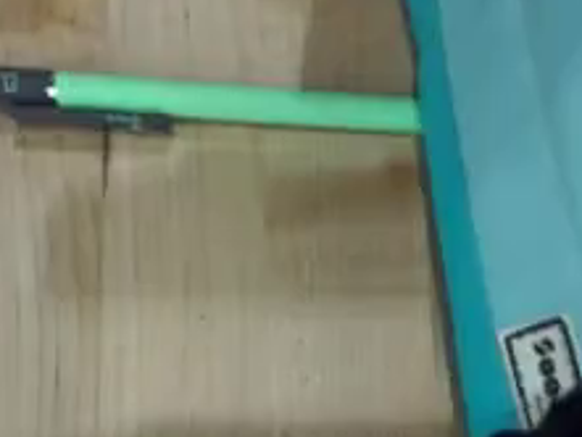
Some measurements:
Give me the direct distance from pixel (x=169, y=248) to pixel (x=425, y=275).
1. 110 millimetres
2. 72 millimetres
2
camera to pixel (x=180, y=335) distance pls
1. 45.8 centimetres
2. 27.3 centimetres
2
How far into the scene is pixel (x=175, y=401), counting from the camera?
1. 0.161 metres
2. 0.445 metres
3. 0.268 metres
3
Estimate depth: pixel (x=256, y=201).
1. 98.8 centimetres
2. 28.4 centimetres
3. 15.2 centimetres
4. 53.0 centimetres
2
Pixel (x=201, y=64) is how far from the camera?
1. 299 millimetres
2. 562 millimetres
1
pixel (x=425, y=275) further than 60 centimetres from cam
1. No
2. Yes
1
